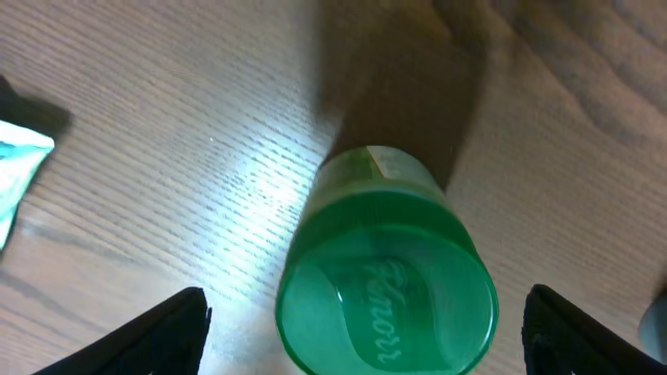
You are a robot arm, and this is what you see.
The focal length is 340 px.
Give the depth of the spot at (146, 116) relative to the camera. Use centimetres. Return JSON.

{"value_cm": 16.6}

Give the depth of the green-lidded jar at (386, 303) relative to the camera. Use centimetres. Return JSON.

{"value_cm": 9.8}

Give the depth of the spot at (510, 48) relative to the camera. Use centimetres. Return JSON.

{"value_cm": 14.8}

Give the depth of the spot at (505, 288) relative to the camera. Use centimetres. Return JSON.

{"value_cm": 19.4}

